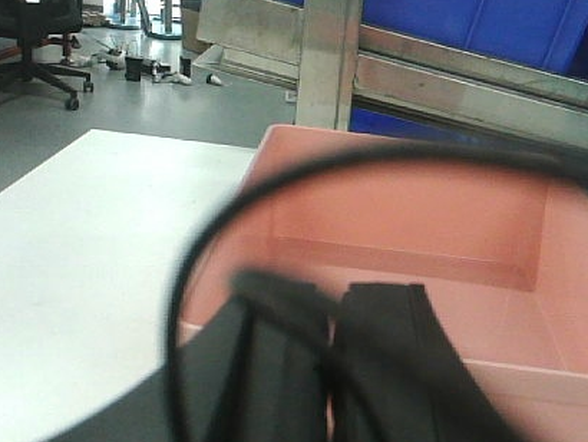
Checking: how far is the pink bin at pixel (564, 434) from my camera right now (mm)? 305
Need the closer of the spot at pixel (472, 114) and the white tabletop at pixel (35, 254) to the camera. white tabletop at pixel (35, 254)
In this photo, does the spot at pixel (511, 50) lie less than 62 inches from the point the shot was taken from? yep
